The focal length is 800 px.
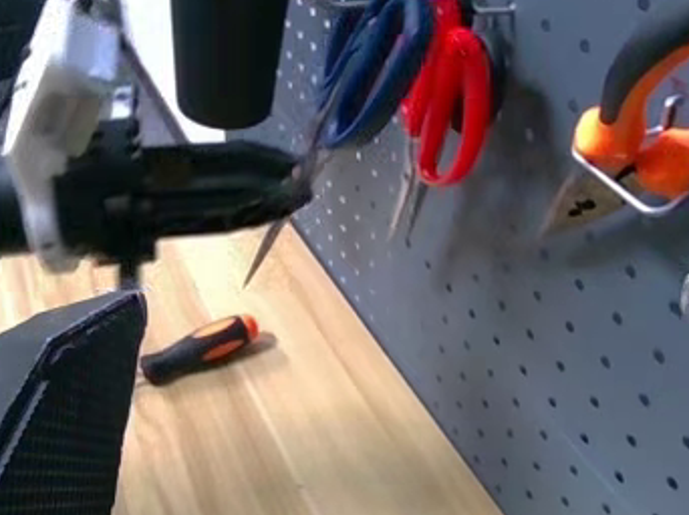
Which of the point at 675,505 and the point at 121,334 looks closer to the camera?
the point at 121,334

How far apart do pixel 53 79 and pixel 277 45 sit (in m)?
0.195

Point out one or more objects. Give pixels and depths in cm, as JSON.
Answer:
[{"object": "black cup", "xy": [224, 9], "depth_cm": 44.3}, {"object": "screwdriver", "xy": [200, 349], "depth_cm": 54.7}]

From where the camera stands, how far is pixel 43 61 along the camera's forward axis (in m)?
0.299

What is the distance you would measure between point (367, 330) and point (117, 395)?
1.597ft

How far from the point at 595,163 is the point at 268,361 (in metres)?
0.348

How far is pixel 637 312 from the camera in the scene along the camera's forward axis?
0.994 ft

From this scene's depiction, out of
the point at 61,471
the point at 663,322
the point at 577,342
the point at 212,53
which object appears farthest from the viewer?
the point at 212,53

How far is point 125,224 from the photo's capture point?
1.167 ft

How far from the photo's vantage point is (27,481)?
0.068m

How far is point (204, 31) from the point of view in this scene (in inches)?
17.94

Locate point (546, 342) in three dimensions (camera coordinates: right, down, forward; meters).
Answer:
(0.094, 0.040, 0.368)

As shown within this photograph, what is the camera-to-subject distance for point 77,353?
0.080 m

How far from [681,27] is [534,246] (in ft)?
0.543

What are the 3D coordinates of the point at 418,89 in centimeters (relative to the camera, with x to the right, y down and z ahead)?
(3.1, -7.2, 34.2)

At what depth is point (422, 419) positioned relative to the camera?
0.507 metres

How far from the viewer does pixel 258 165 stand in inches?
14.46

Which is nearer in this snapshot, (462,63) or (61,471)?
(61,471)
